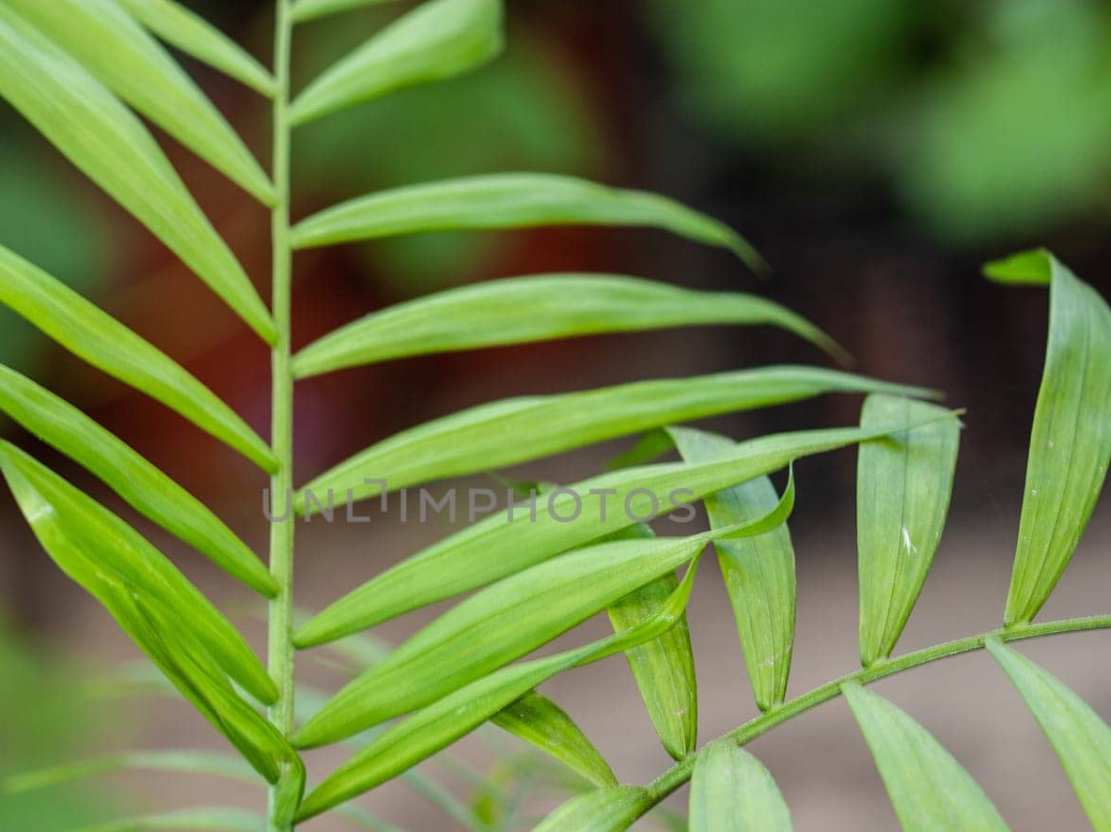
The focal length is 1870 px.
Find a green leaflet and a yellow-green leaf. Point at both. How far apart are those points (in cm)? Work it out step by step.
Green leaflet: at (563, 428), depth ≈ 39.5 cm
Yellow-green leaf: at (538, 315), depth ≈ 42.2 cm
Offset across the image ≈ 2.7 cm
Depth offset = 42.2 - 39.5 = 2.7 cm
Straight-line distance = √(offset across the image² + depth offset²) = √(2.7² + 2.7²) = 3.8 cm
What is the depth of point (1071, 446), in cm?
35.8
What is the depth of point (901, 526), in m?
0.361
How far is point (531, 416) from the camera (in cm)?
39.7
